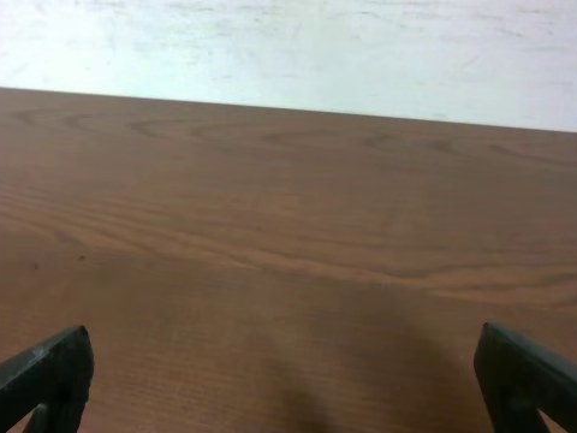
Operator: distance from camera to pixel 18,147?
(a) 0.504 m
(b) 0.887 m
(c) 1.561 m
(d) 0.287 m
Robot: a
Operator: How far back from the lens is pixel 262,118?
(a) 0.092 m
(b) 0.314 m
(c) 0.579 m
(d) 0.170 m
Robot: c
Operator: What's the 3D distance pixel 143,353 to pixel 262,118?
(a) 0.685 m
(b) 0.398 m
Robot: b
Operator: Can you tell if pixel 29,188 is closer to the camera than pixel 299,297?
(a) Yes
(b) No
Robot: b
Operator: Guess how far pixel 445,66 is from the lens.
(a) 0.814 m
(b) 0.536 m
Robot: b
Operator: If you stretched a string from pixel 232,391 straight to pixel 18,147, how long would it be?
(a) 0.458 m
(b) 0.237 m
Robot: a
Operator: Taking depth into account, what's the distance between pixel 445,66 and pixel 29,188?
(a) 0.268 m
(b) 0.546 m
(c) 1.109 m
Robot: b
